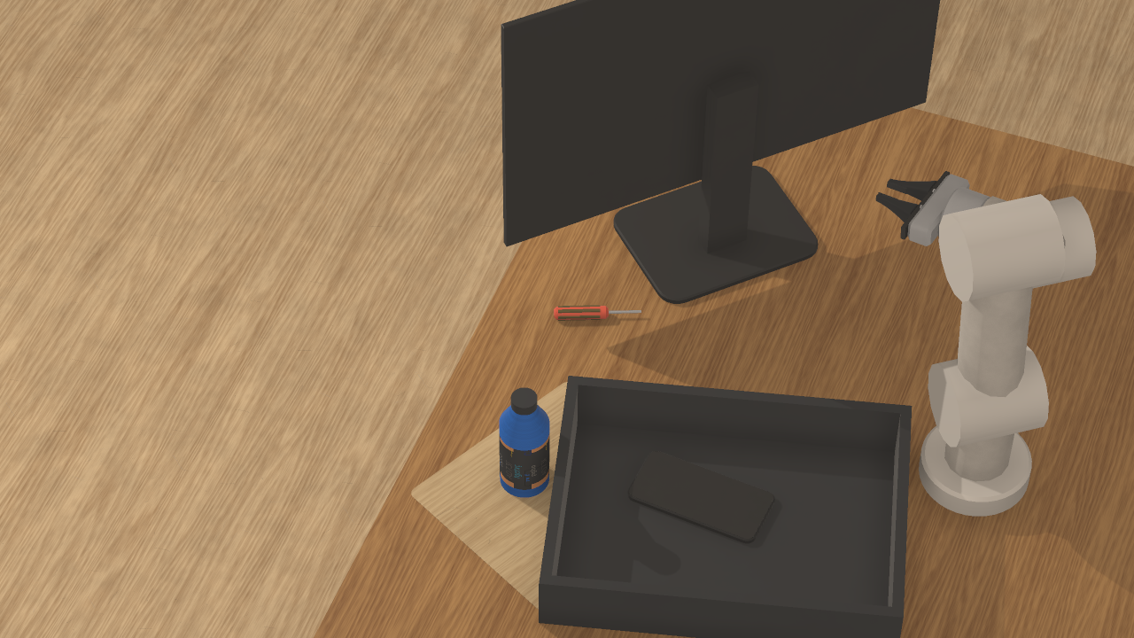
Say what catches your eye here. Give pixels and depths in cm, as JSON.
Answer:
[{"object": "monitor", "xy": [693, 119], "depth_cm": 345.1}, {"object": "screwdriver", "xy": [586, 312], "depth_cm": 353.3}]

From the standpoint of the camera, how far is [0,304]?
15.098 feet

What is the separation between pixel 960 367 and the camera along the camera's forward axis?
323.8cm

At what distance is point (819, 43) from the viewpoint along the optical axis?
3.457 meters

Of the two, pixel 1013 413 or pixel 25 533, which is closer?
pixel 1013 413

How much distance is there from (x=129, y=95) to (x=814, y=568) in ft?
6.633

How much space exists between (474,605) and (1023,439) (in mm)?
673

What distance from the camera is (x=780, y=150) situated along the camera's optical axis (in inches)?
140.42

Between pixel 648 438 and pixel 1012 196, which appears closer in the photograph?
pixel 648 438

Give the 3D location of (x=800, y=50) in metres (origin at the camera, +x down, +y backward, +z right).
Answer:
(-0.319, -3.449, 0.277)

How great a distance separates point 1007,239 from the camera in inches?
121.60

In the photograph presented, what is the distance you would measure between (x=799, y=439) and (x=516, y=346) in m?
0.367

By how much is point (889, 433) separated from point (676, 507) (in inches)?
10.51

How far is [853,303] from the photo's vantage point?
3.565 meters

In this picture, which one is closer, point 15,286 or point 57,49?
point 15,286

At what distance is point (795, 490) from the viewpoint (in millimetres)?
3370

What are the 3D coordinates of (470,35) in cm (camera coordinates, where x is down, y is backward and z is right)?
(-48.9, -501.4, -16.6)

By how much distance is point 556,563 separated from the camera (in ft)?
10.733
